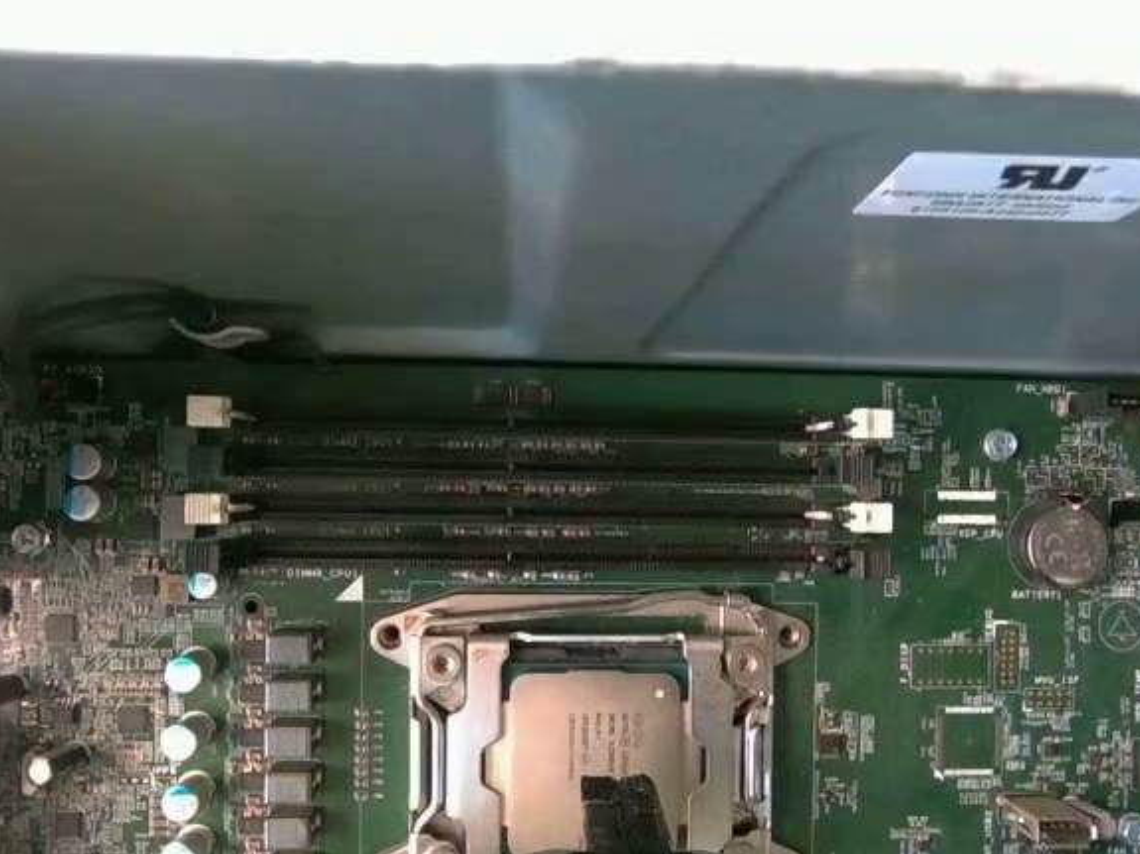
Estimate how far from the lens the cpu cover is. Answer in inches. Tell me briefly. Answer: About 6.9 inches.
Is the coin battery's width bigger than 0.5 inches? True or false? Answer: true
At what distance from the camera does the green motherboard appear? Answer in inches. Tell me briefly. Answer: Roughly 7.5 inches from the viewpoint.
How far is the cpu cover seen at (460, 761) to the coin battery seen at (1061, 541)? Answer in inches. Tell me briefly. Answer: I'd say 5.9 inches.
